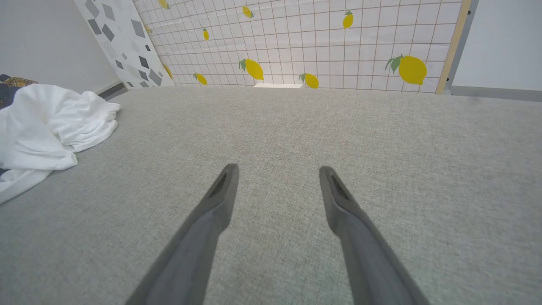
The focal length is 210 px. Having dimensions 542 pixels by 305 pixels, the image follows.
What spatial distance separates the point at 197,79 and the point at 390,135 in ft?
3.607

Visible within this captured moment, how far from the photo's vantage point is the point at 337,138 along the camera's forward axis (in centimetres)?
19.7

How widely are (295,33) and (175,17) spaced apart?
565mm

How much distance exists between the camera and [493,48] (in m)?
0.650

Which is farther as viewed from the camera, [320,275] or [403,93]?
[403,93]

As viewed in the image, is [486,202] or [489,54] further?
[489,54]

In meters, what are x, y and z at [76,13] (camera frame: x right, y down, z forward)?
(-1.384, -0.982, 1.410)

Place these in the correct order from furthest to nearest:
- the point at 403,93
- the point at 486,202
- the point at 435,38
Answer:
1. the point at 435,38
2. the point at 403,93
3. the point at 486,202

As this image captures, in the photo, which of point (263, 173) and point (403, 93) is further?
point (403, 93)

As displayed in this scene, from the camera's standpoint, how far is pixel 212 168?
0.191 meters

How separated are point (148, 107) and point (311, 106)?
0.275 meters

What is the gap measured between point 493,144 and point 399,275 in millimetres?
183

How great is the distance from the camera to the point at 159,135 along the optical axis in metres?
0.259

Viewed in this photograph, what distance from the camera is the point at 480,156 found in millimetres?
154

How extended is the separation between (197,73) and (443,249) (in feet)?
3.807

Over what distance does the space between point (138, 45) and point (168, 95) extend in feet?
3.315

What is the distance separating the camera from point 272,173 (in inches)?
6.85

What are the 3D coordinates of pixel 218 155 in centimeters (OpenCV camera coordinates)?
(-5.1, 0.4, 20.6)

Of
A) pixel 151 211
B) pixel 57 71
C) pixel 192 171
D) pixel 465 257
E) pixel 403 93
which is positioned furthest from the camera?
pixel 57 71

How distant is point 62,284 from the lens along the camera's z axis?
0.434ft

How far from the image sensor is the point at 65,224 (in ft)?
0.566

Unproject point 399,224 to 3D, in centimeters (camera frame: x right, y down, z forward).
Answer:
(7.7, 4.4, 12.4)

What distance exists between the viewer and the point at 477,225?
0.116 meters
